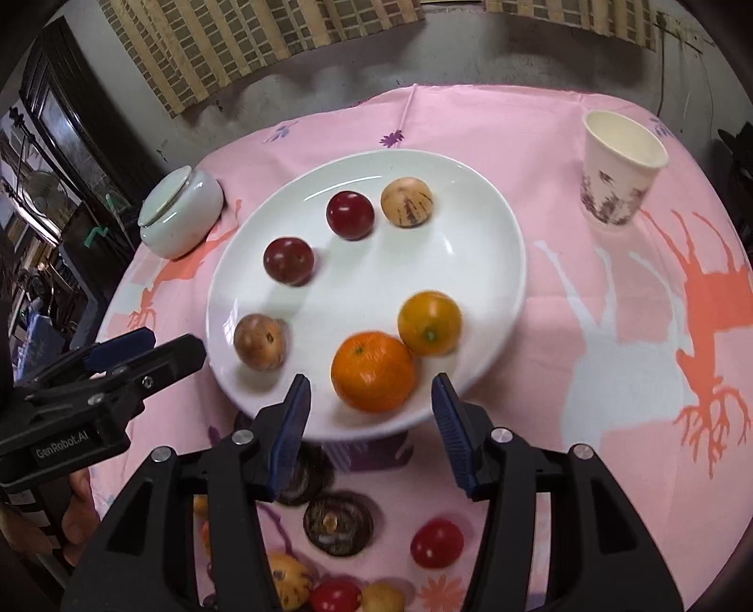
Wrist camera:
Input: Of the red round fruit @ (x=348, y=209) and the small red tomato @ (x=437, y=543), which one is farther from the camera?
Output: The more distant is the red round fruit.
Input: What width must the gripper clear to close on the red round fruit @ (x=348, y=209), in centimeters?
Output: 3.9 centimeters, roughly.
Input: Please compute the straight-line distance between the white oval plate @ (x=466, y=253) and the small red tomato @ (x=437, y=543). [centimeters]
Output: Roughly 19.1 centimeters in a straight line.
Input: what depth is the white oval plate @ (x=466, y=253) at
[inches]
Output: Roughly 8.1 inches from the viewpoint.
